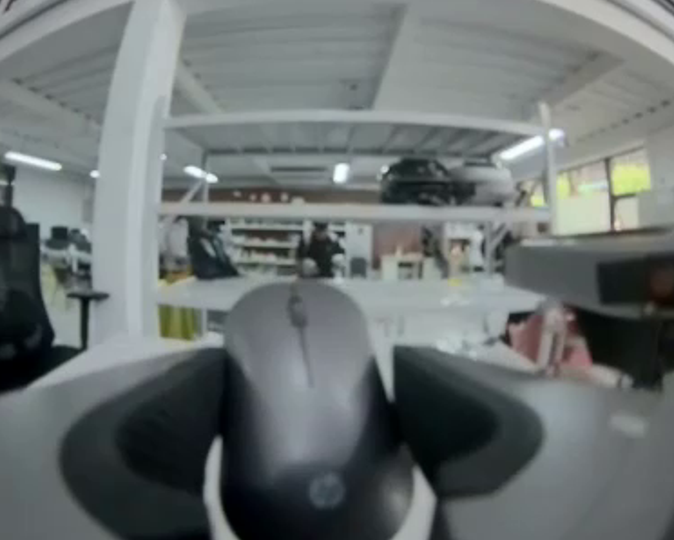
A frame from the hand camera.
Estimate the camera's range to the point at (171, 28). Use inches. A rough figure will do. Close to 37 inches.
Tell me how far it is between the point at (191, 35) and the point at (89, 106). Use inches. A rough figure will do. roughly 81 inches
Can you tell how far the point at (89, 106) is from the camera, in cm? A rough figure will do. Depth: 213 centimeters.
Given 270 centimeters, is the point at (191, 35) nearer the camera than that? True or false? True.
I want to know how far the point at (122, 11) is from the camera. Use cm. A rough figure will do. 84 centimeters or so.
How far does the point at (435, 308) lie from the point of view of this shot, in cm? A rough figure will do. That's 118 centimeters.
